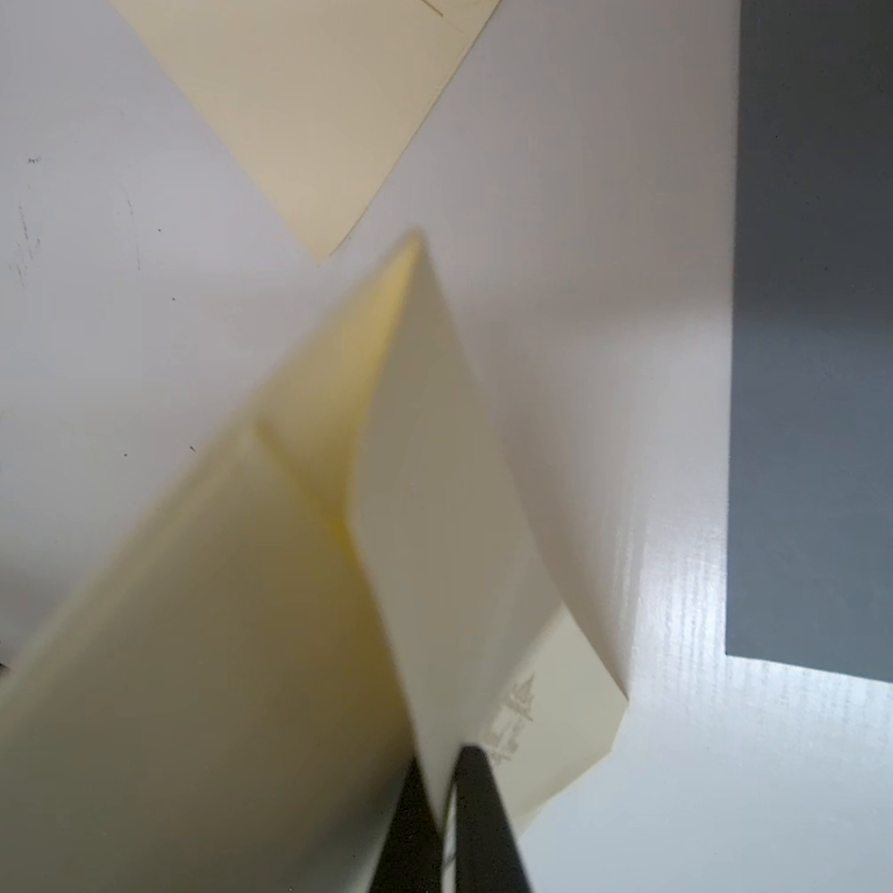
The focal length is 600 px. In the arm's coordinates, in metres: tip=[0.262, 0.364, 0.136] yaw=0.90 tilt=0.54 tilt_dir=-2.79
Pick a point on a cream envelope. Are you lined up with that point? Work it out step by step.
Cream envelope: pixel (312, 49)
Spot straight below the gripper: (445, 788)
Offset right in the image ~ -0.123 m
Offset up in the image ~ 0.163 m
Image right, in the arm's axes = (cos(yaw), sin(yaw)) = (cos(0.90), sin(0.90)) = (0.622, 0.783)
Image up, in the arm's axes = (-sin(yaw), cos(yaw)) = (-0.783, 0.622)
Move = offset right * image right + offset up * image up = -0.123 * (0.622, 0.783) + 0.163 * (-0.783, 0.622) = (-0.204, 0.005) m
Target = tip + move = (0.262, 0.364) + (-0.204, 0.005) = (0.058, 0.369) m
Distance to move = sqrt((-0.204)**2 + 0.005**2) = 0.204 m
Lined up (within 0.02 m)? 0.204 >= 0.02, so no
